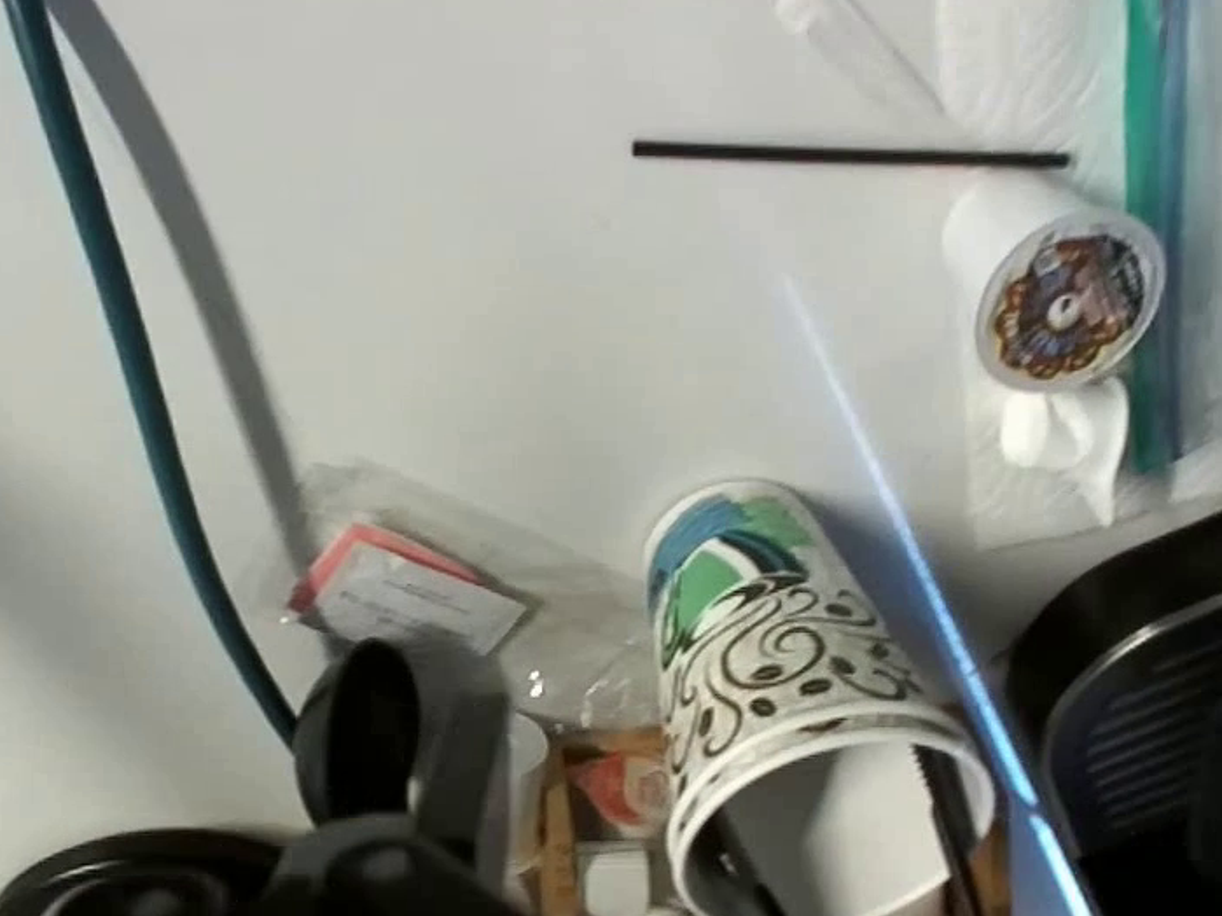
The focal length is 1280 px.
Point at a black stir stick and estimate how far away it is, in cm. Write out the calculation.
Pixel: (850, 154)
Endpoints: (631, 149), (1070, 161)
Span in the image = sqrt((1070 - 631)^2 + (161 - 149)^2) = 439 px
True span: about 11.9 cm
Depth = focal length * true span / span in the image = 1280 * 11.9 / 439 = 34.7 cm
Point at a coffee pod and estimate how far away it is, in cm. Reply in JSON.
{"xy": [1062, 301], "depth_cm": 32.9}
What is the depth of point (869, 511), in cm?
43.0
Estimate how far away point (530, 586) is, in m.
0.431
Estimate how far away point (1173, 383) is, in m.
0.384
